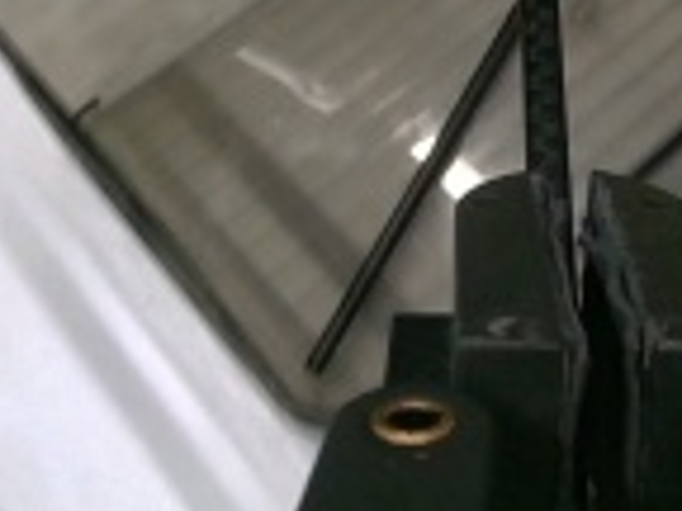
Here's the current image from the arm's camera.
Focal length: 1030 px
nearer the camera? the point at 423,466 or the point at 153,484 The point at 423,466.
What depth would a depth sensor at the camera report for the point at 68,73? 0.281 metres.
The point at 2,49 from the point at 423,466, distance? 0.168 metres.
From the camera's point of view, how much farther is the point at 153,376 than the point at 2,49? 0.046 metres.
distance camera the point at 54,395 0.257 metres.
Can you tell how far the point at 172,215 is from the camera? 0.274 metres.
